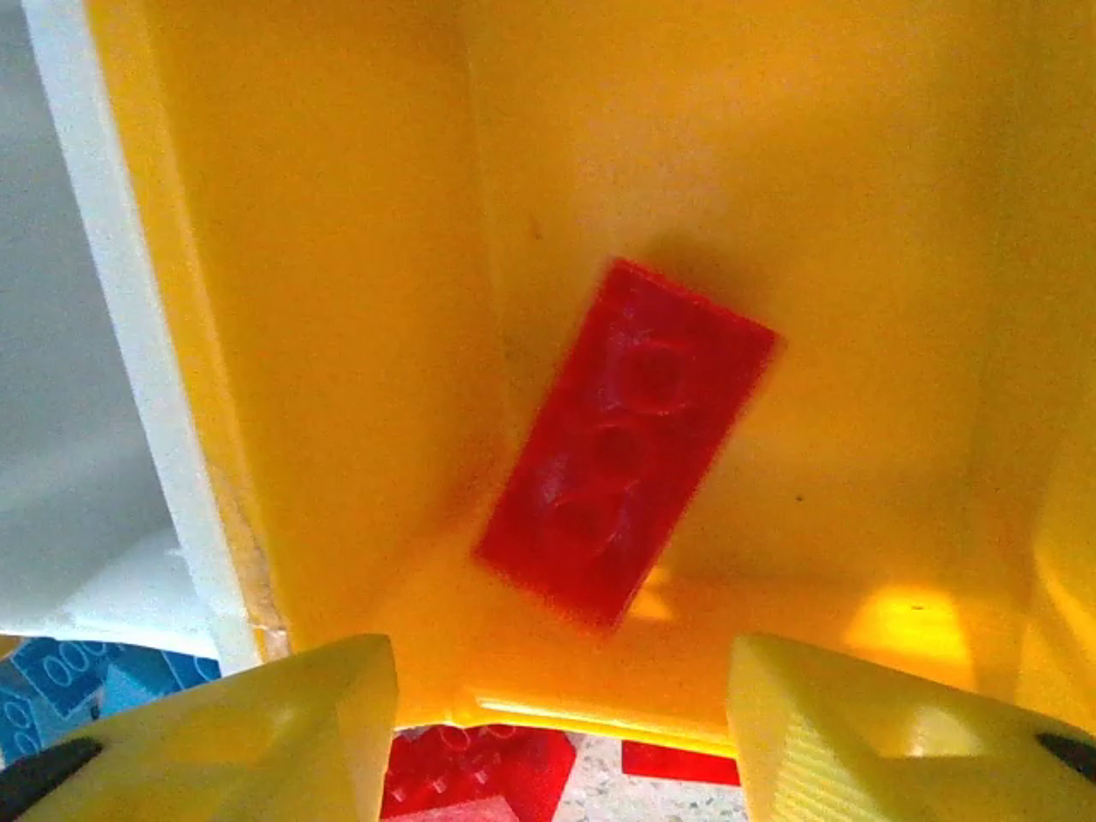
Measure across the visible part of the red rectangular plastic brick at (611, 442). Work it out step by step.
Real span ~ 2.9 cm
Opposite edges: (541, 407), (698, 485)
Apparent span = sqrt((698 - 541)**2 + (485 - 407)**2) = 175 px
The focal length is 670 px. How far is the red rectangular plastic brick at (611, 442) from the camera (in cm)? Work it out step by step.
Distance = focal length * real span / apparent span = 670 * 2.9 / 175 = 11.1 cm
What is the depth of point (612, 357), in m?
0.111
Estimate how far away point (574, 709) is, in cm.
12.1
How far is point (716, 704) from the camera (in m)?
0.120
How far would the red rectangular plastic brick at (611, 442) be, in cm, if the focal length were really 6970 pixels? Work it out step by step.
Distance = focal length * real span / apparent span = 6970 * 2.9 / 175 = 115.5 cm
